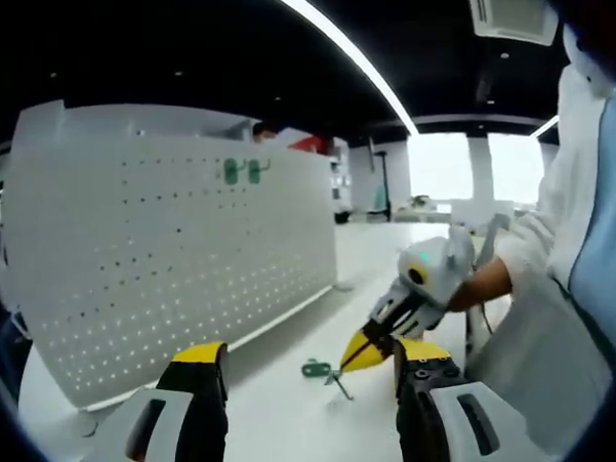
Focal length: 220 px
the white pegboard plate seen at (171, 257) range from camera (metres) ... 0.269
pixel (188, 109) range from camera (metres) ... 2.328
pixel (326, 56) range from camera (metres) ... 2.131
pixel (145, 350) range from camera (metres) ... 0.216
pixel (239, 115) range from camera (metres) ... 3.005
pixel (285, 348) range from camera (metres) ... 0.349
